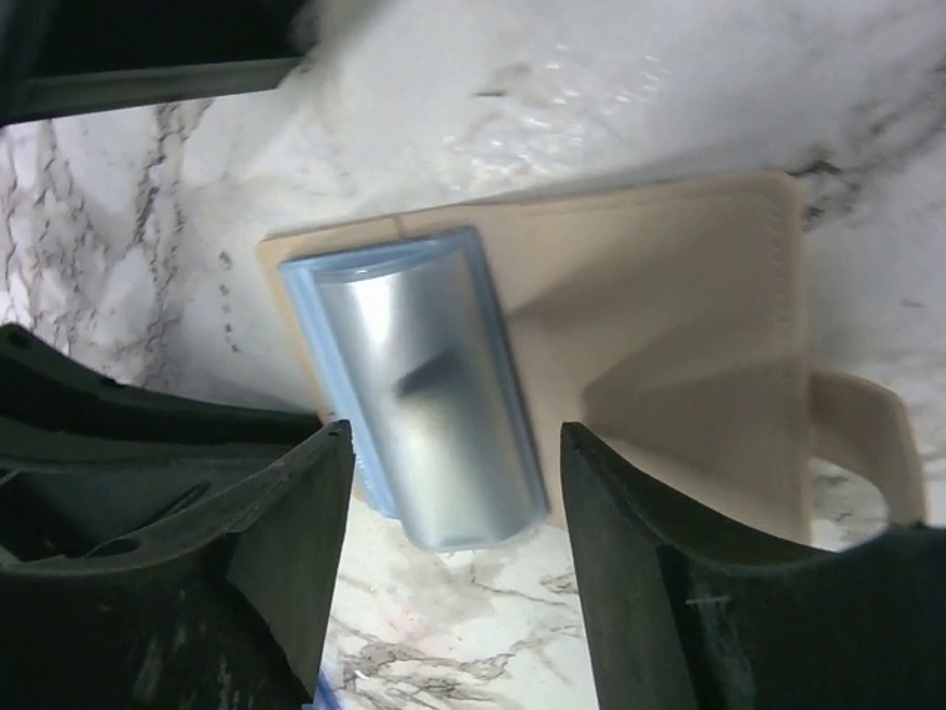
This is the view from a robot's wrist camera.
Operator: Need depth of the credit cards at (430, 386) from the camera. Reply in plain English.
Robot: From the viewpoint of this photo, the credit cards at (430, 386) is 6.4 inches away.
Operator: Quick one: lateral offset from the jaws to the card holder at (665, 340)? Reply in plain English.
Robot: The left-right offset of the card holder at (665, 340) with respect to the end effector is 2.1 inches to the right.
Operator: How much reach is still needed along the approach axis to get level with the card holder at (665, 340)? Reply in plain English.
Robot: The axial distance from the jaws to the card holder at (665, 340) is 0.6 inches.
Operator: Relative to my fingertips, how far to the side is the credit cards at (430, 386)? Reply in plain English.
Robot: Taken left-right from the claw, the credit cards at (430, 386) is located 0.3 inches to the left.
